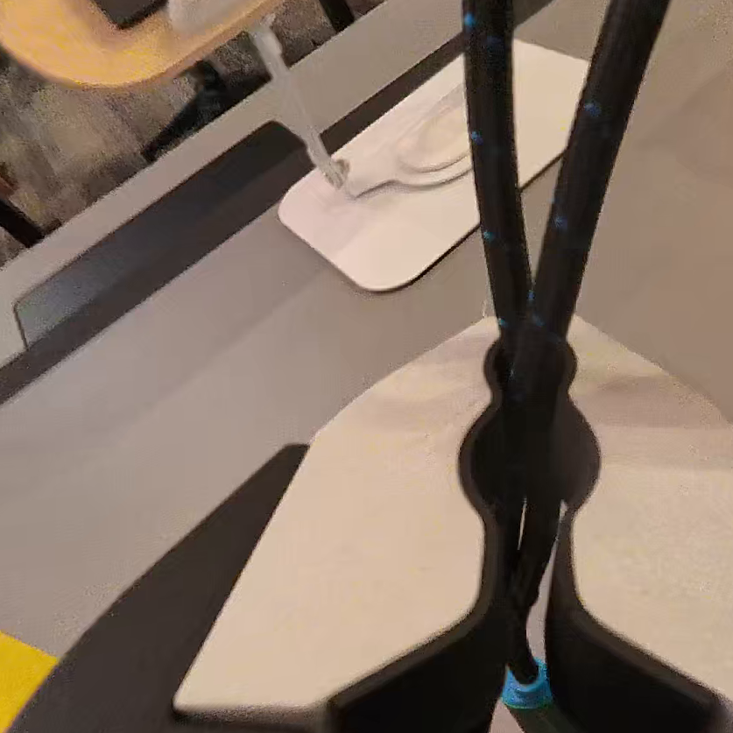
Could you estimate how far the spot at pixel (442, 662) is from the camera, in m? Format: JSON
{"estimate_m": 0.067}

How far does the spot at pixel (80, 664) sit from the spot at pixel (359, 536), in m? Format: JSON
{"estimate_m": 0.028}

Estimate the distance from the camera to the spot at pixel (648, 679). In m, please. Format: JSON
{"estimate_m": 0.060}

